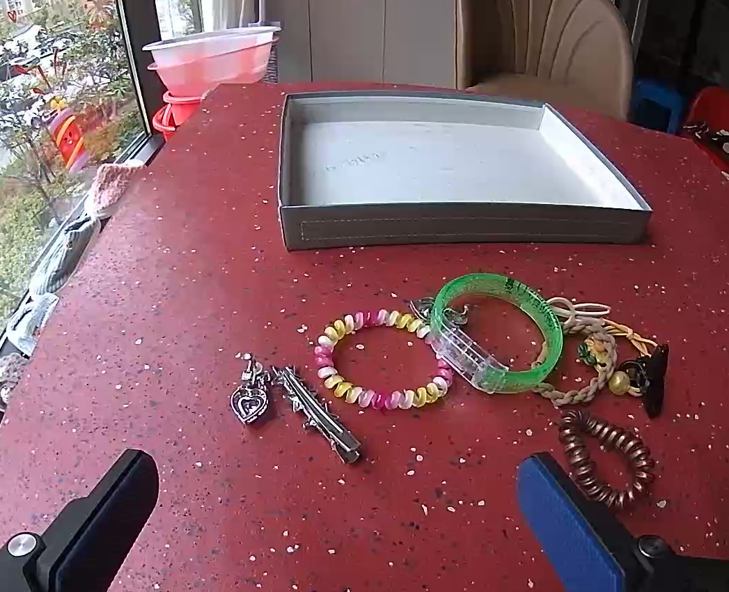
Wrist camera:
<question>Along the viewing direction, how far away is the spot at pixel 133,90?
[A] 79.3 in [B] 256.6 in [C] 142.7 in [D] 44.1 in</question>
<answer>D</answer>
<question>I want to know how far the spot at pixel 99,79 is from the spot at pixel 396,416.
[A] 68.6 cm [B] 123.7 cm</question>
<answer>B</answer>
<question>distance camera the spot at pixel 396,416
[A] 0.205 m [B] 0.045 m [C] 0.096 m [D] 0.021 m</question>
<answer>A</answer>
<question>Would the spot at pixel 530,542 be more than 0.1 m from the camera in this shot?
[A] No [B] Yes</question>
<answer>B</answer>
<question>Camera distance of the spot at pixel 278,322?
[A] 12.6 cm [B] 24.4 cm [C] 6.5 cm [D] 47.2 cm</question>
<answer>B</answer>
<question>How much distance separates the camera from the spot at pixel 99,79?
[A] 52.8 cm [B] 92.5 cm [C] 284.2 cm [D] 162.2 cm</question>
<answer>B</answer>
